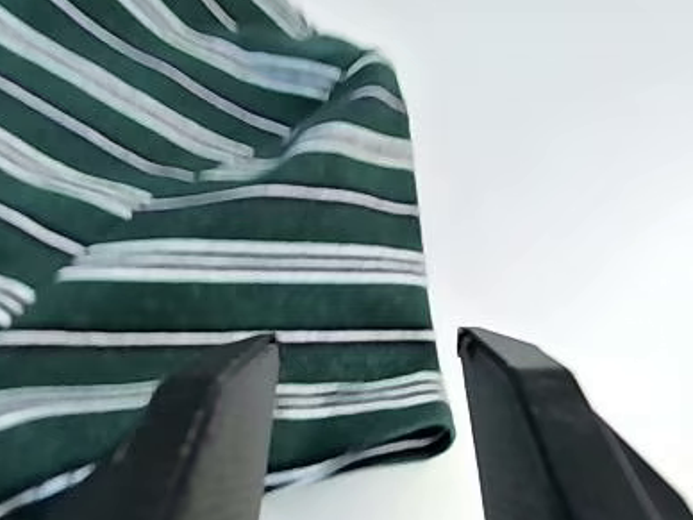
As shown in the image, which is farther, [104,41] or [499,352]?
[104,41]

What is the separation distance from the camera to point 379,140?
0.663ft

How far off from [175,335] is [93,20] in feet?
0.541

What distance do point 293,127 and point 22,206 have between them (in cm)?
9.6

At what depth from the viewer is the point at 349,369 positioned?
0.142m

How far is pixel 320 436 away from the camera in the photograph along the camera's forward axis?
0.135 meters

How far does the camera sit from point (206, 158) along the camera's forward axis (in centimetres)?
21.7

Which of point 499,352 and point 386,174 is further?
point 386,174

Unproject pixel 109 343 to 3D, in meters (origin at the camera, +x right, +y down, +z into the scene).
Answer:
(-0.064, 0.023, 0.153)

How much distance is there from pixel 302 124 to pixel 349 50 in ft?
0.163

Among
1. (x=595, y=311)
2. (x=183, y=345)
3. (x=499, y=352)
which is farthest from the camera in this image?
(x=595, y=311)

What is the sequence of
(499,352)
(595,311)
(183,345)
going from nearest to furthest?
(499,352), (183,345), (595,311)

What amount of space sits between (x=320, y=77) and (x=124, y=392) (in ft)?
0.486

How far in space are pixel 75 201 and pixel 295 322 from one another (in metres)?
0.094

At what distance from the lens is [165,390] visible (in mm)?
75

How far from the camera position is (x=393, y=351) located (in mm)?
161

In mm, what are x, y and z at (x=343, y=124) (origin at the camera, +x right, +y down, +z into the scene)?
(-1, -51, 208)

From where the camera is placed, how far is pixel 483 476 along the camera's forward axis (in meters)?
0.081

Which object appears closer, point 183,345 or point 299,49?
point 183,345

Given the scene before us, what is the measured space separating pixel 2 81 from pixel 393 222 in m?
0.144

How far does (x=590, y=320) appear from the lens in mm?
190

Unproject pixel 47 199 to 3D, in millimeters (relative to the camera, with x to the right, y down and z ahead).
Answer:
(-94, -19, 180)

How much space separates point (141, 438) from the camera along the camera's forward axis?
66 mm
